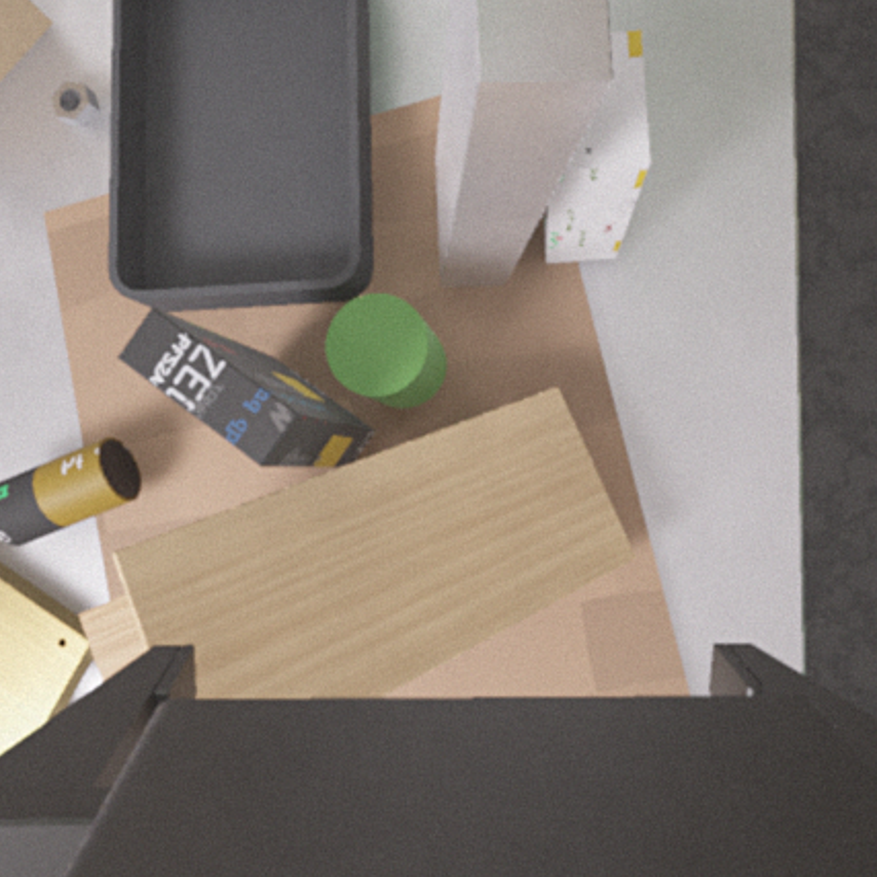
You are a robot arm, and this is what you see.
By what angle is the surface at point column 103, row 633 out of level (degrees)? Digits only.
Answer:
0
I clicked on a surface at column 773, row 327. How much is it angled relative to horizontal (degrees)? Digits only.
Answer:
0
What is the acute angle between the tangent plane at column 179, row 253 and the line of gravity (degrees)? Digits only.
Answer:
90
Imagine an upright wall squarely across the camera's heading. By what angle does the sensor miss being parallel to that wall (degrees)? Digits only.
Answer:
82
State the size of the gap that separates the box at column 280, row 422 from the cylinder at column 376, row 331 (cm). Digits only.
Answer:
1.2
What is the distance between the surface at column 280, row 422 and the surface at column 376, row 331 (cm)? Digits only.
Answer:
7.0
